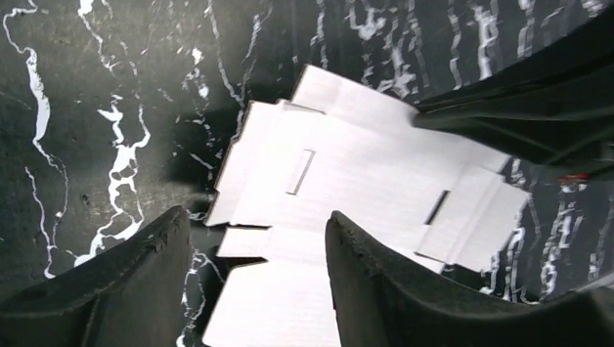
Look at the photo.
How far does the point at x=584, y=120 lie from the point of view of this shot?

21.9cm

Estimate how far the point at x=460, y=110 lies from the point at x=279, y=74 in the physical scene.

11.6cm

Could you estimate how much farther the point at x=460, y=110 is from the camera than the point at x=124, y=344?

17.5cm

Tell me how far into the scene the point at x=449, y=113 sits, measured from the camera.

25.5cm

